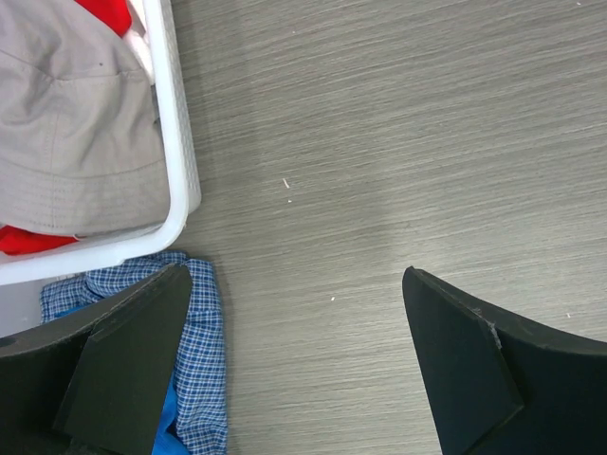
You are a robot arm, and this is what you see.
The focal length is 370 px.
Best lateral move for the gripper to clear the grey cloth at x=82, y=168: right.
To place the grey cloth at x=82, y=168 at the blue checked cloth at x=201, y=426, the robot would have to move it horizontally to the right in the image.
Toward the grey cloth at x=82, y=168, the blue checked cloth at x=201, y=426 must move in the image in this vertical direction: up.
